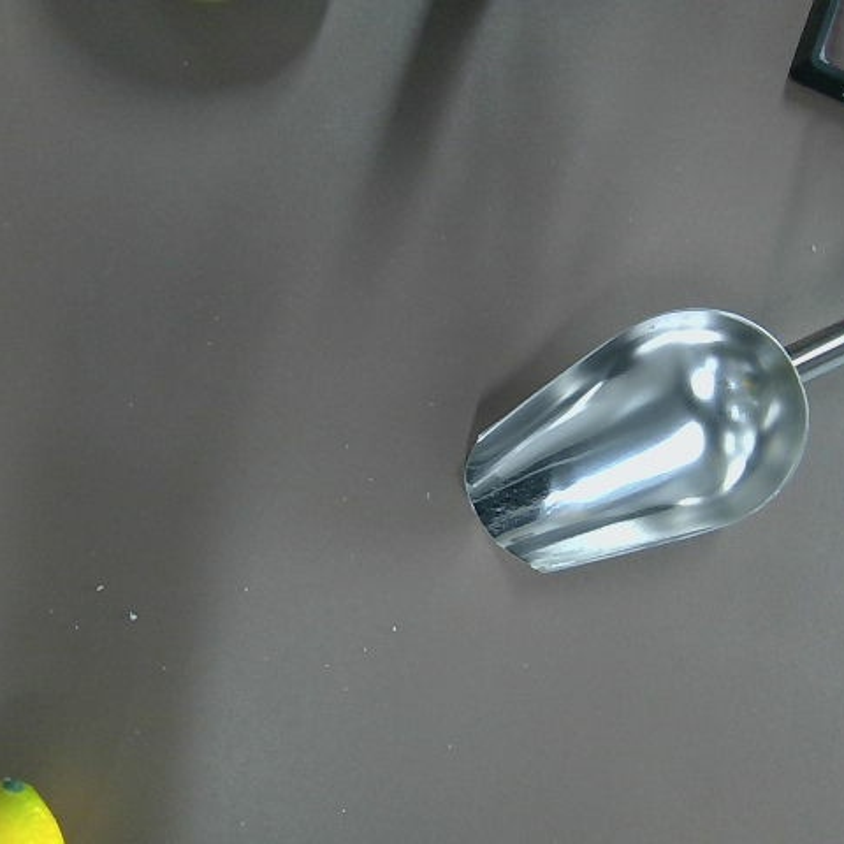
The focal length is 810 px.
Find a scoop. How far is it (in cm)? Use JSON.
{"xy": [669, 435], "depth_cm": 36.2}
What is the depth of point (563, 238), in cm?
38.4
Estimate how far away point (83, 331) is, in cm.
36.1
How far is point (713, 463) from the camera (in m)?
0.36
